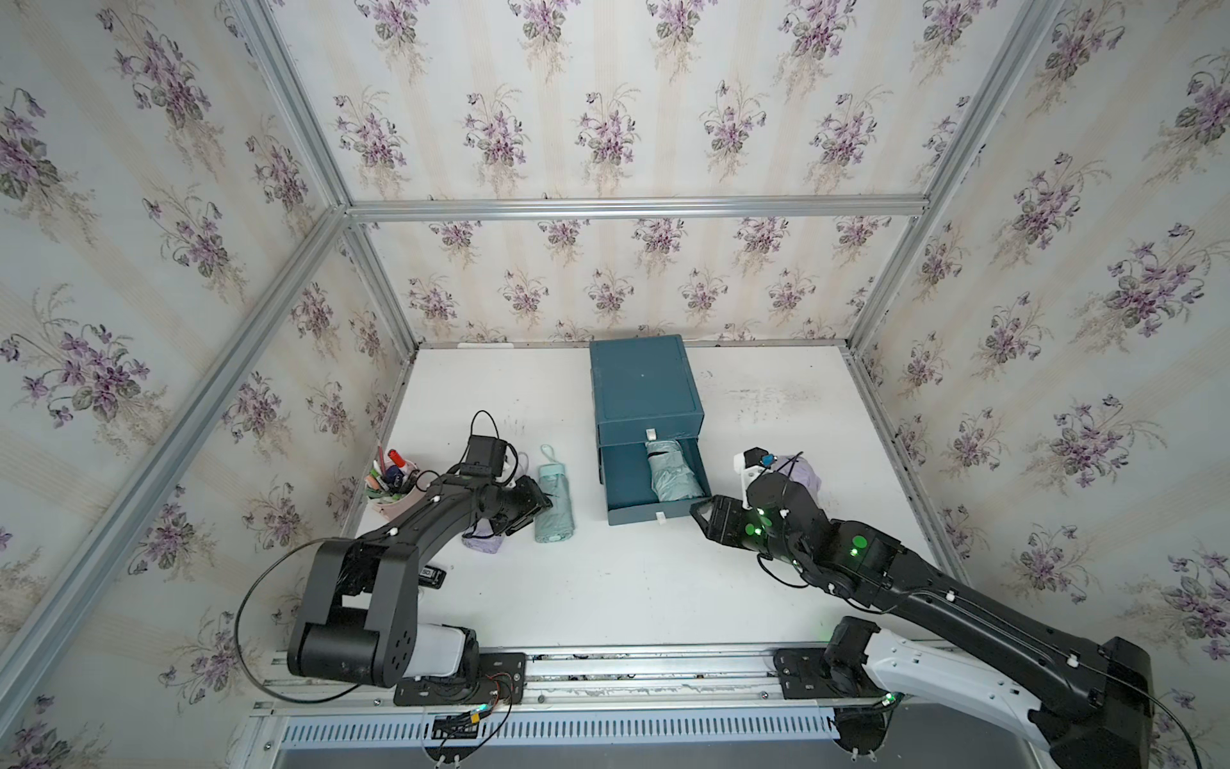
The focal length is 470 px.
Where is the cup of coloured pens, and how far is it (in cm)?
(388, 471), 87.8 cm
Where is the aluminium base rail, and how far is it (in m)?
(670, 678), 0.761 m
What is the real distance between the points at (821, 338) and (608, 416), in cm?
76.2
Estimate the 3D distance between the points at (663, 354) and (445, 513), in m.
0.50
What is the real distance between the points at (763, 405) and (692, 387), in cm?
33.8
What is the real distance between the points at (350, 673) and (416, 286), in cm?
90.2
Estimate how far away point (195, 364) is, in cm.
64.6
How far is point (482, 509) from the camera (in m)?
0.68
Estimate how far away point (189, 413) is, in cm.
60.4
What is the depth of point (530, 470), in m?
0.99
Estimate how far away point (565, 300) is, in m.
1.17
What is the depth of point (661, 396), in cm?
83.6
